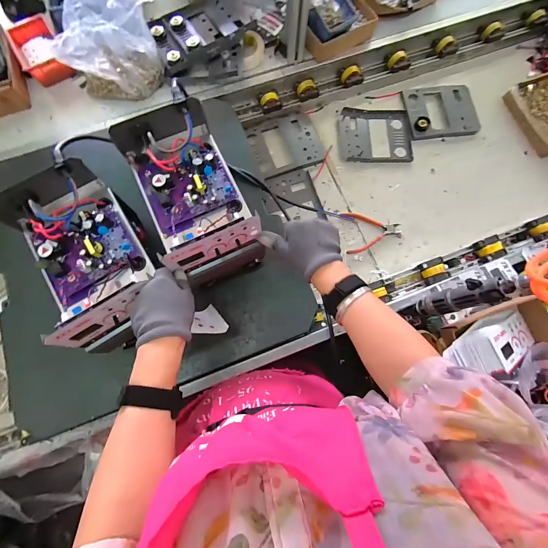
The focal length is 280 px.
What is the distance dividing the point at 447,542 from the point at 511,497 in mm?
74

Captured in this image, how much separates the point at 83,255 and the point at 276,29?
69.6cm

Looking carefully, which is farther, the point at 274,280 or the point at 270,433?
the point at 274,280

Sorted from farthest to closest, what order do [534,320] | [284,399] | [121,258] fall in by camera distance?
[534,320] → [121,258] → [284,399]

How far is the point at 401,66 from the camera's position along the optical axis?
0.735 metres

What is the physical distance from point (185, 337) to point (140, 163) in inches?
13.06

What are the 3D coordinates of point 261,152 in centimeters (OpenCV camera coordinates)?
(-3.1, -31.1, 71.0)

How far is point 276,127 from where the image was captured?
0.732 metres

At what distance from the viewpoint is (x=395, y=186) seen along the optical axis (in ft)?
2.328

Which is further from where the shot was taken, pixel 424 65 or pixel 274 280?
pixel 424 65

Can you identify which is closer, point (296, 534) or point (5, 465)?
point (296, 534)

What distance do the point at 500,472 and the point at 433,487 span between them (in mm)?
64

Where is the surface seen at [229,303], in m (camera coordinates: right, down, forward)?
(-0.091, 0.059, 0.559)

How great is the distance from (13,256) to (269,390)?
1.866ft

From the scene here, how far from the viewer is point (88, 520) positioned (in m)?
0.253

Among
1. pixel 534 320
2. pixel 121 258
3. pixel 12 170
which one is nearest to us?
pixel 121 258

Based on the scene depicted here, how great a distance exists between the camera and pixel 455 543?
0.157m

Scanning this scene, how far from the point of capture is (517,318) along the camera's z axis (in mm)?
533

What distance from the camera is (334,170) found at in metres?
0.716

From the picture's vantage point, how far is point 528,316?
544 millimetres

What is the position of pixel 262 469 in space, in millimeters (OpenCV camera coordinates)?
(-9, 152, 214)

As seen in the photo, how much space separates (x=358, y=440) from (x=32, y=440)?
2.013ft

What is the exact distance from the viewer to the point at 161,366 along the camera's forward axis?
0.325m
